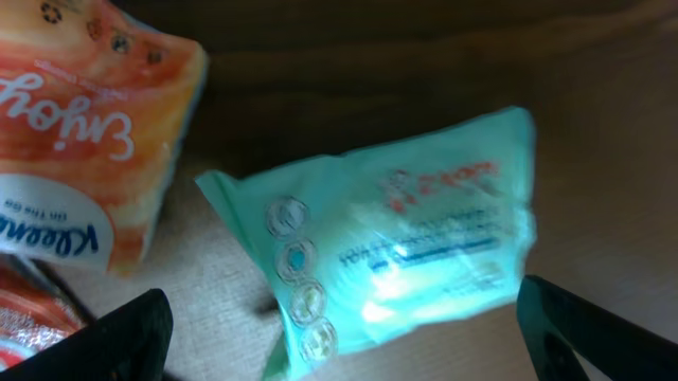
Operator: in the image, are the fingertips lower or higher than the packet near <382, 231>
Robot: Lower
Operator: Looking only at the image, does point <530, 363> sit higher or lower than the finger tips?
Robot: Lower
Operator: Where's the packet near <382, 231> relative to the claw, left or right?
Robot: Right
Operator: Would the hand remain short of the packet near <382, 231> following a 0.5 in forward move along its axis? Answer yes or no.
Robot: Yes
